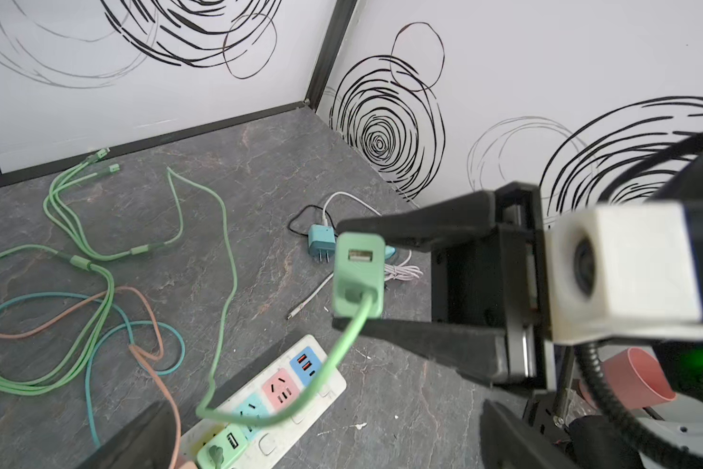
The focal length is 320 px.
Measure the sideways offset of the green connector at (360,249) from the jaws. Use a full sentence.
The arm's lateral step to align the jaws with the green connector at (360,249) is 1.9 cm to the right.
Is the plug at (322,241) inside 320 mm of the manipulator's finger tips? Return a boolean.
False
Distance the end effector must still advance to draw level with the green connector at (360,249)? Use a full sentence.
Along the gripper's pointing direction, the green connector at (360,249) lies ahead of the fingertips by 8.1 cm.
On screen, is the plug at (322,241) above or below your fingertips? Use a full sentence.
The plug at (322,241) appears above the fingertips in the image.
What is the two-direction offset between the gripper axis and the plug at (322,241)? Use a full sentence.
It's 0.2 cm to the left and 15.6 cm down in the gripper's frame.
